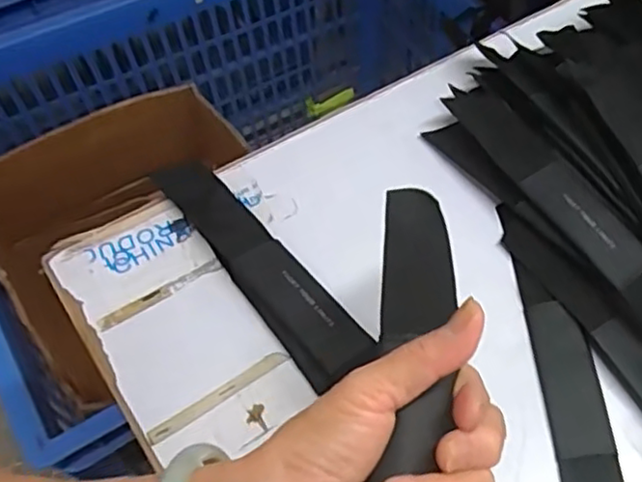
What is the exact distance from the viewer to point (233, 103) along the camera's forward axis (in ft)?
4.337

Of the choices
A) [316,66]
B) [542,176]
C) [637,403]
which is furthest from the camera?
[316,66]

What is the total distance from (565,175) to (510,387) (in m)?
0.158

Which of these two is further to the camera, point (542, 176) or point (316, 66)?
point (316, 66)

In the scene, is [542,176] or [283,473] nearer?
[283,473]

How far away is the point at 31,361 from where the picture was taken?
2.644 ft

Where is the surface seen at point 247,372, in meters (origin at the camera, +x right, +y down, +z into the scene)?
(-0.044, 0.084, 0.432)

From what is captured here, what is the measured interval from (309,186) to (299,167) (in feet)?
0.065

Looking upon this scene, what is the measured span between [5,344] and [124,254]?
1.195 feet

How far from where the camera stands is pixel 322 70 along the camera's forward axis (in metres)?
1.353

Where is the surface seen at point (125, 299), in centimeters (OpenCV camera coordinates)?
(-12.6, 3.9, 46.3)

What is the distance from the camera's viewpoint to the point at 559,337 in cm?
42.0

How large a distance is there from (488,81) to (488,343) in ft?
0.752

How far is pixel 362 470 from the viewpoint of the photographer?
249mm

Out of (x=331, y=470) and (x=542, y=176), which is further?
(x=542, y=176)

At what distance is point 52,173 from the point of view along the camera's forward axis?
3.142ft

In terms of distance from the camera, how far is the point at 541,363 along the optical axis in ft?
1.368

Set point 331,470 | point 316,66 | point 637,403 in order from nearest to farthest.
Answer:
point 331,470, point 637,403, point 316,66

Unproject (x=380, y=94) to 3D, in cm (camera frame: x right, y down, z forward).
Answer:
(5.3, -12.4, 54.9)

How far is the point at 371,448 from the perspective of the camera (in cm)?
25.0

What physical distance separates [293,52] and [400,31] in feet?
0.705

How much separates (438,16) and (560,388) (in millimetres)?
886

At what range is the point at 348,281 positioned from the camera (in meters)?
0.454
